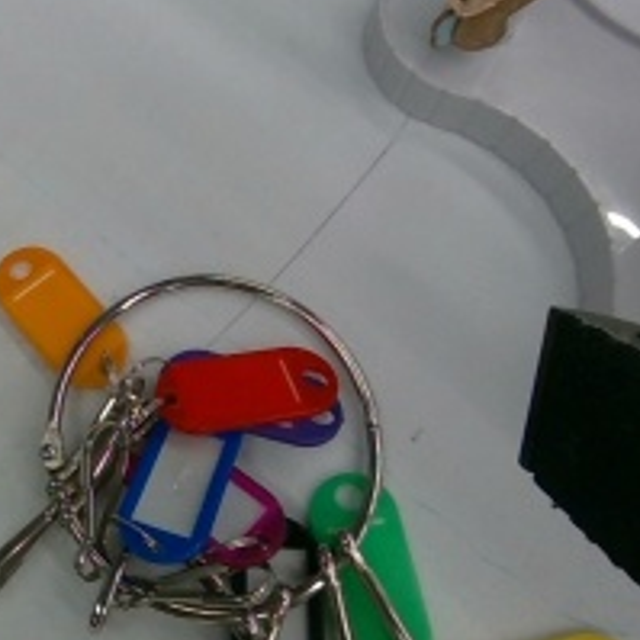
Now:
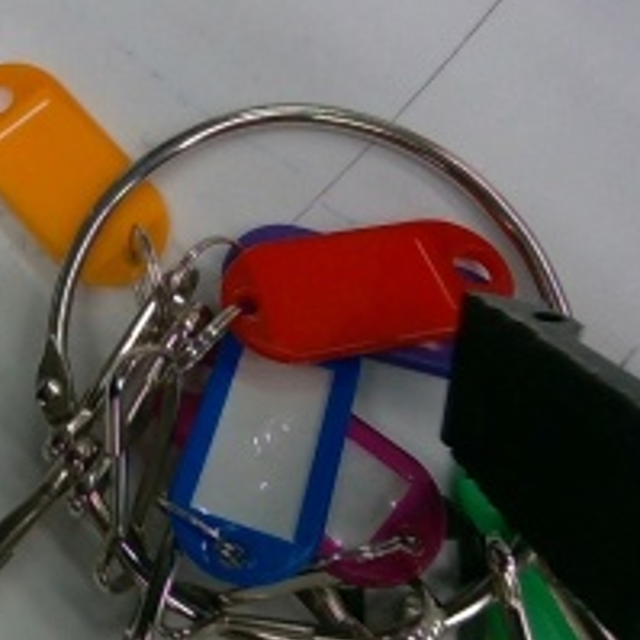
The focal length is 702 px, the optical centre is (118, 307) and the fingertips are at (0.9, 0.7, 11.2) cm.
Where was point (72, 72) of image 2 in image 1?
[69, 252]
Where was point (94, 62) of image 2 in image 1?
[83, 246]
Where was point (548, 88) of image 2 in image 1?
[366, 264]
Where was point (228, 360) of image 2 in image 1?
[160, 434]
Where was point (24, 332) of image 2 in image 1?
[35, 417]
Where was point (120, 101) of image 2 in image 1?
[99, 271]
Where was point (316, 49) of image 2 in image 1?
[223, 239]
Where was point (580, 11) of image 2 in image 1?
[386, 217]
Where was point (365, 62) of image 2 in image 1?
[252, 247]
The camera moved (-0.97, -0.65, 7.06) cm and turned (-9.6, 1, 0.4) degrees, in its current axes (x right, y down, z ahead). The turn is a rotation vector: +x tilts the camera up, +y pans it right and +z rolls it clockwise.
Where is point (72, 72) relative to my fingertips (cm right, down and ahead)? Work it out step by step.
In image 1: (69, 252)
Lens distortion: small
Without the rotation = (69, 252) rotated by (9.6, -1, -0.4) degrees = (54, 131)
Shift in y = 131 - 72 = 59 px
Pixels from centre = 131 - 307 = -176 px
Depth = (focal length * move down - pixels from centre * move ahead) / shift = (702 * (-0.65) - (-176) * 7.06) / 59 = (-456.3 - (-1242.56)) / 59 = 786.26 / 59 = 13.3 cm
Right of the camera = (x - centre x) * depth / focal length = (72 - 118) * 13.3 / 702 = -0.9 cm
Down from the camera = (y - centre y) * depth / focal length = (72 - 307) * 13.3 / 702 = -4.5 cm
From the fingertips = (right, down, depth) - fingertips = (-0.9, -4.5, 13.3) - (0.9, 0.7, 11.2) = (-1.8, -5.2, 2.1) cm
Between the fingers? no
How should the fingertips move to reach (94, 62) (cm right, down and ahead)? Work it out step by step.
In image 1: (83, 246)
Lens distortion: small
Without the rotation = (83, 246) rotated by (9.6, -1, -0.4) degrees = (69, 125)
Shift in y = 125 - 62 = 63 px
Pixels from centre = 125 - 307 = -182 px
Depth = (focal length * move down - pixels from centre * move ahead) / shift = (702 * (-0.65) - (-182) * 7.06) / 63 = (-456.3 - (-1284.92)) / 63 = 828.62 / 63 = 13.2 cm
Right of the camera = (x - centre x) * depth / focal length = (94 - 118) * 13.2 / 702 = -0.5 cm
Down from the camera = (y - centre y) * depth / focal length = (62 - 307) * 13.2 / 702 = -4.6 cm
From the fingertips = (right, down, depth) - fingertips = (-0.5, -4.6, 13.2) - (0.9, 0.7, 11.2) = (-1.4, -5.3, 2.0) cm
Between the fingers? no
